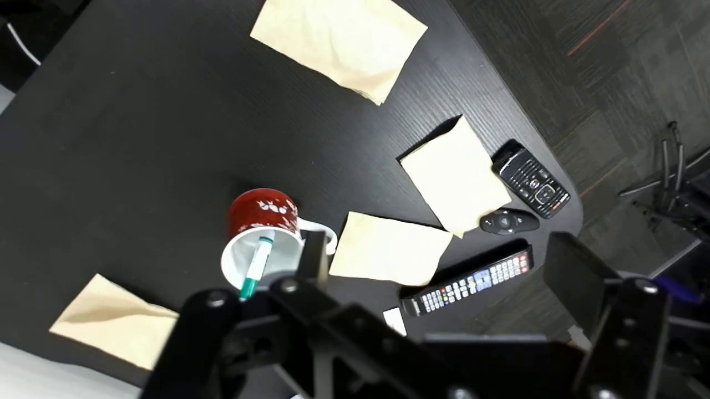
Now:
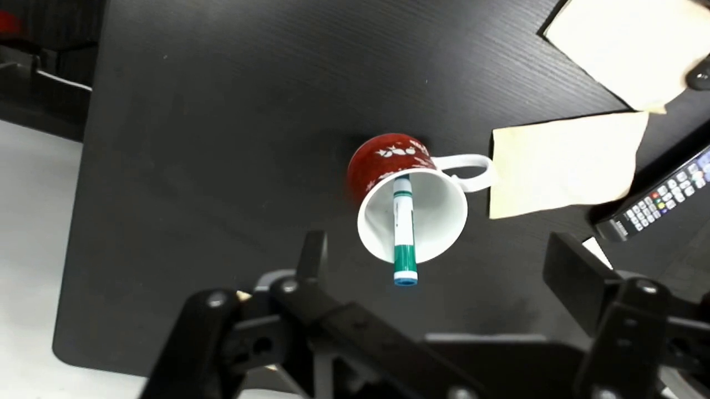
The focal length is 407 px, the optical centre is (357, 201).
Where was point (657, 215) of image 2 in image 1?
[441, 304]
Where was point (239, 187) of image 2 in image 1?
[134, 189]
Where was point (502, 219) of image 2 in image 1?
[339, 276]
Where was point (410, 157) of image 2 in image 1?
[280, 215]
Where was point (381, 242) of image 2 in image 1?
[237, 270]
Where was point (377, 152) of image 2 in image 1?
[258, 202]
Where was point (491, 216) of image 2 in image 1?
[330, 272]
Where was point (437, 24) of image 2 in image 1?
[332, 128]
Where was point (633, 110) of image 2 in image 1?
[444, 229]
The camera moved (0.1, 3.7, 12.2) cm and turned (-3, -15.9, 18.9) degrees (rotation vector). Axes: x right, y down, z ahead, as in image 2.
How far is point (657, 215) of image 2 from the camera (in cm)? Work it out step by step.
In image 1: (441, 304)
Lens distortion: small
With the camera's turn undone = (441, 304) rotated by (3, 15.9, -18.9) degrees = (596, 236)
Parallax in x = 596 - 657 = -61 px
Pixels from centre = 596 - 357 = 239 px
Depth = (focal length · move right - pixels from centre · move ahead) / parallax = (407 · 0.1 - 239 · 12.2) / (-61) = (40.7 - 2915.8) / (-61) = -2875.1 / (-61) = 47.1 cm
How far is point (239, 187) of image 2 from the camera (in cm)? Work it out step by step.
In image 1: (134, 189)
Lens distortion: small
With the camera's turn undone = (134, 189) rotated by (3, 15.9, -18.9) degrees = (267, 218)
Parallax in y = 218 - 187 = 31 px
Pixels from centre = 218 - 201 = 17 px
Depth = (focal length · move down - pixels from centre · move ahead) / parallax = (407 · 3.7 - 17 · 12.2) / 31 = (1505.9 - 207.4) / 31 = 1298.5 / 31 = 41.9 cm
